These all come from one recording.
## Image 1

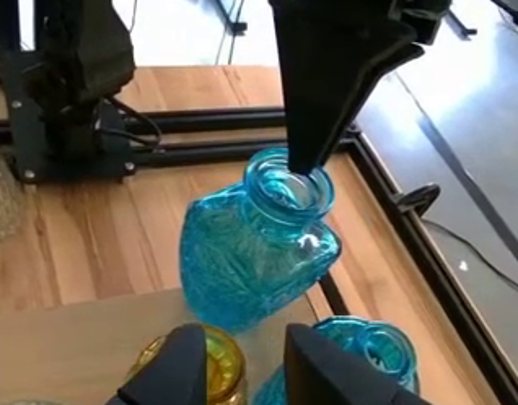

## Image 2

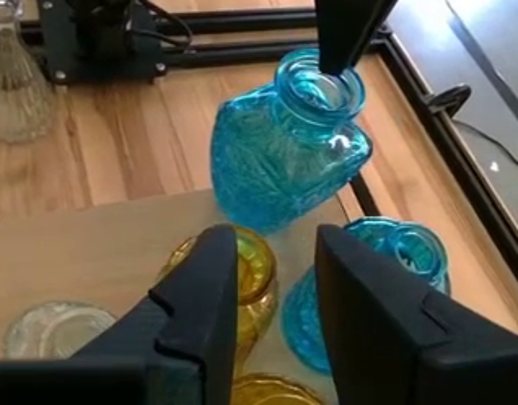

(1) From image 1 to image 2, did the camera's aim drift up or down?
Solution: down
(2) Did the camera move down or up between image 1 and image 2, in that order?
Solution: down
